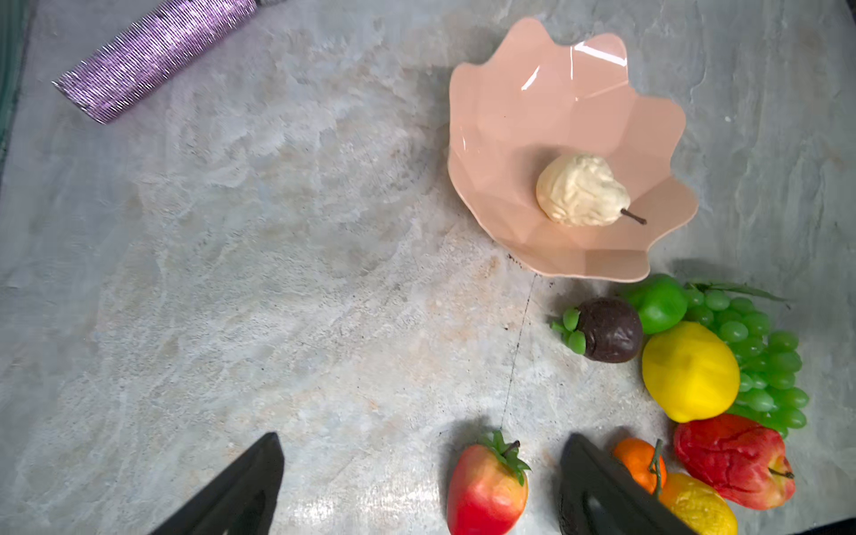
Prompt: Trimming one side off the image so that the apple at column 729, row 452 is cut out, which side goes, the right or left?
Response: right

Prompt: Would it be wrong to say the apple is in the left half of the picture?
Response: yes

